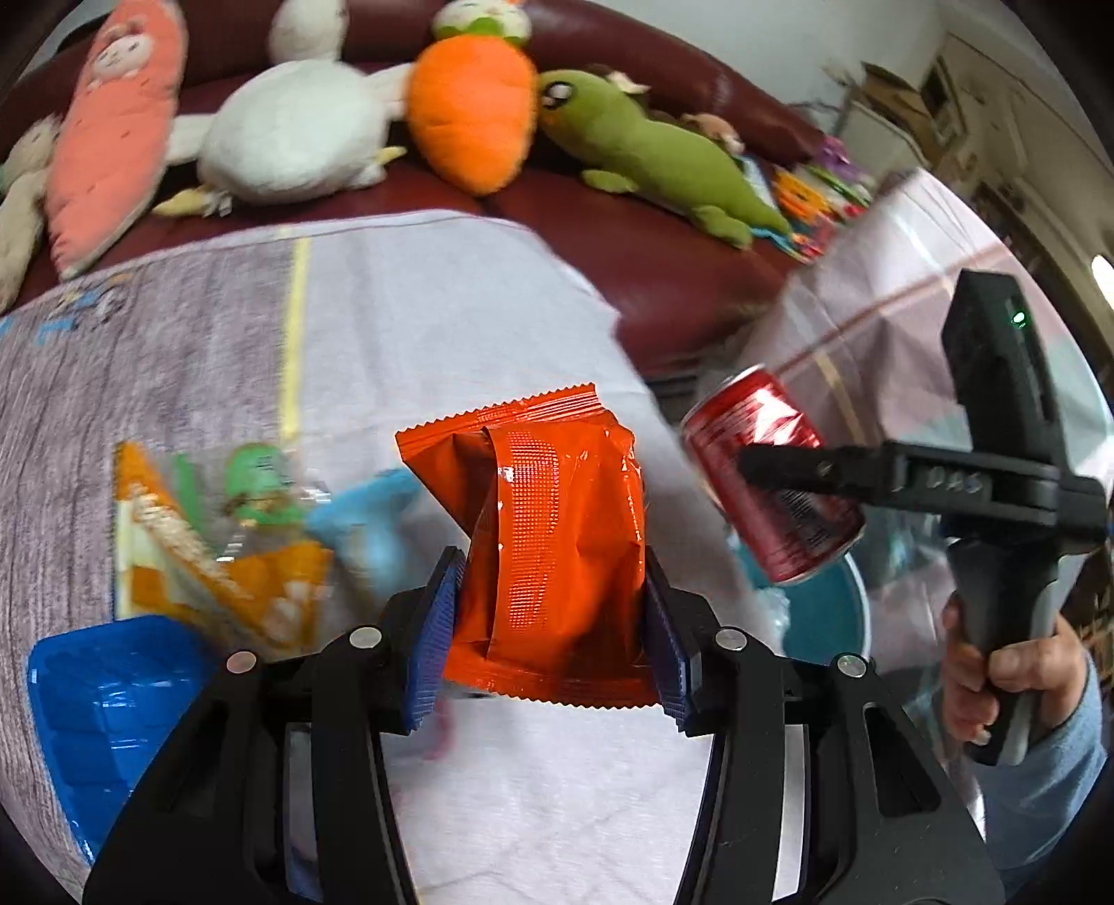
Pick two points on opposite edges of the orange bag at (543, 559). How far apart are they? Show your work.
Physical size ≈ 4.7 cm
Edge pixels: (462, 576), (645, 539)
Size in pixels = √((645 - 462)² + (576 - 539)²) = 187 px
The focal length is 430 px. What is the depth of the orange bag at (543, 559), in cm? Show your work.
Distance = focal length × physical size / size in pixels = 430 × 4.7 / 187 = 10.8 cm
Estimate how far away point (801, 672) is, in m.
0.067
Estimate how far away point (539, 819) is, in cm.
15.1
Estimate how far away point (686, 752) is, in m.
0.188
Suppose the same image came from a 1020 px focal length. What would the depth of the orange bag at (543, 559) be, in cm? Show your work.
Distance = focal length × physical size / size in pixels = 1020 × 4.7 / 187 = 25.6 cm
